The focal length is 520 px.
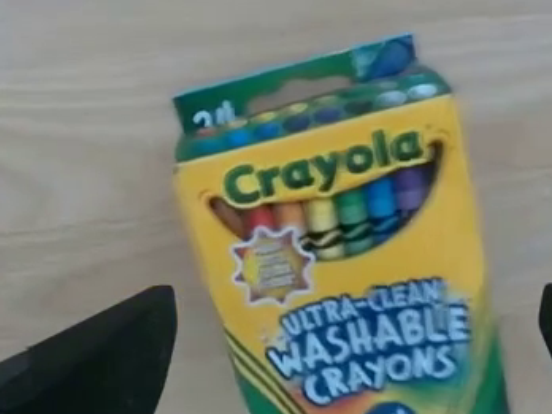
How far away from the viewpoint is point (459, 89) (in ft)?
0.498

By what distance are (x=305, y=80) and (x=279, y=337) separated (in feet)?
0.241

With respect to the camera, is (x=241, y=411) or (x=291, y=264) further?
(x=241, y=411)

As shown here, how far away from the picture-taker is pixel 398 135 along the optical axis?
12.8 centimetres

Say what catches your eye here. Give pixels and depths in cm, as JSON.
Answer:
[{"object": "crayon box", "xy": [335, 254], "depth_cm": 13.4}]

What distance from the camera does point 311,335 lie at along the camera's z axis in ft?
0.453

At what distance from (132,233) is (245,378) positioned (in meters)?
0.055

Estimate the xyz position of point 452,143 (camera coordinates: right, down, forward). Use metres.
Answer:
(0.045, -0.016, 0.128)

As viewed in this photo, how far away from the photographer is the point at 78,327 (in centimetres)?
8.7

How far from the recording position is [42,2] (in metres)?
0.146

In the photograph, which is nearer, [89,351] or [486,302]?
[89,351]

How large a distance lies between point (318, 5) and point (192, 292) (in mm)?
94

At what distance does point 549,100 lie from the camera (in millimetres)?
153

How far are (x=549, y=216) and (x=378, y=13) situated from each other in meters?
0.084

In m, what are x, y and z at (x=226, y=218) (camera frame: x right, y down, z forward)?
(-0.012, 0.003, 0.133)

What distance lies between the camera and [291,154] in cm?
13.0

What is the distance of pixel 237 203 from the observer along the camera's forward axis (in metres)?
0.133

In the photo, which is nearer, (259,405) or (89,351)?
(89,351)
